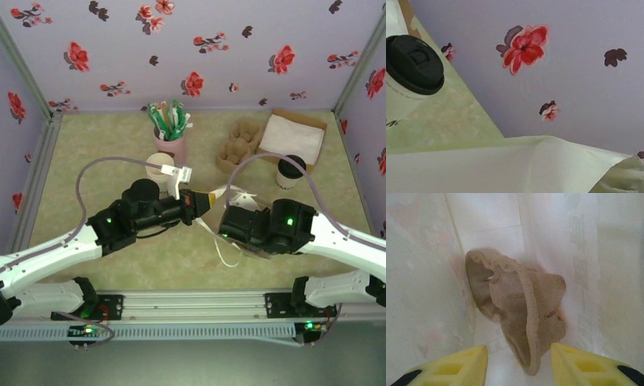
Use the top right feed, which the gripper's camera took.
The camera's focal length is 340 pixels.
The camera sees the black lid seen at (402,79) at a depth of 39.2 centimeters.
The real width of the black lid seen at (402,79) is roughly 8.6 centimeters.
